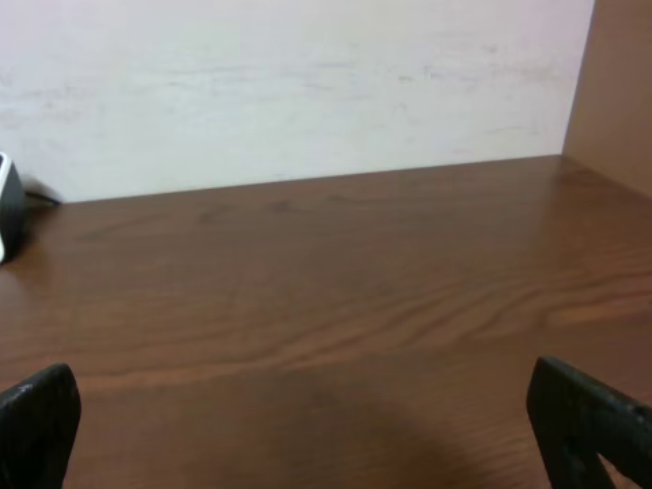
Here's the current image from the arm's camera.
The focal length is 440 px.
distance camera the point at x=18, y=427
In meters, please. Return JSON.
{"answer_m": 0.07}
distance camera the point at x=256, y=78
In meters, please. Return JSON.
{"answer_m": 0.54}
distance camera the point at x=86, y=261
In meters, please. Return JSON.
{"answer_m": 0.44}
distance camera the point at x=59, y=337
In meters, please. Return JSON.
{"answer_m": 0.34}
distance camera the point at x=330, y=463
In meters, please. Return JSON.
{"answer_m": 0.26}
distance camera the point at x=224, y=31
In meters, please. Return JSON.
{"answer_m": 0.51}
